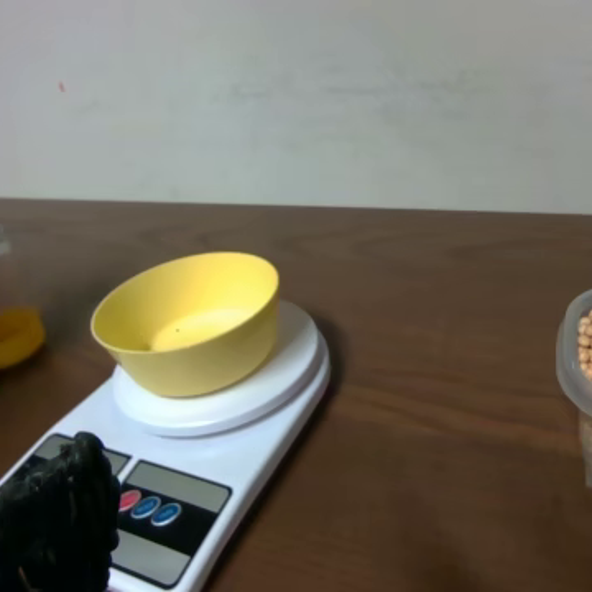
**Question:** Toward the bowl located at (183,326), does the scale located at (194,449) need to move up or down in the image?
**Answer:** up

**Question:** Does the bowl located at (183,326) have a width larger than 1.7 inches? Yes or no?
**Answer:** yes

**Question:** For moving the bowl located at (183,326) to the blue button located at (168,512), state the direction in the image: up or down.
**Answer:** down

